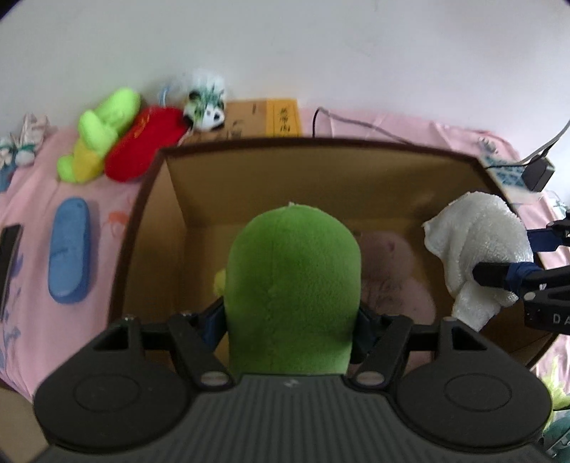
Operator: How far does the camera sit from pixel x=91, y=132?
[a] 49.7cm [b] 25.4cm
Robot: [b] 25.4cm
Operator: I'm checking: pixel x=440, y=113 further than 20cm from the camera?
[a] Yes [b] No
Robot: [a] Yes
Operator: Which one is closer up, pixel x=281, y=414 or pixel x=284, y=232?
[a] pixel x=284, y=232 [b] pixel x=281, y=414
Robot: [b] pixel x=281, y=414
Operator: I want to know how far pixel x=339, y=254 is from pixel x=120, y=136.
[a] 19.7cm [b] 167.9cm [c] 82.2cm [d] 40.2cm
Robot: [d] 40.2cm
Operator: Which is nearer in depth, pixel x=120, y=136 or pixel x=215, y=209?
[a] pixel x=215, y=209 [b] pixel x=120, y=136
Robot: [a] pixel x=215, y=209
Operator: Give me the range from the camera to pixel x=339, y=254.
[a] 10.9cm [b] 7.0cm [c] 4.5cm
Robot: [a] 10.9cm
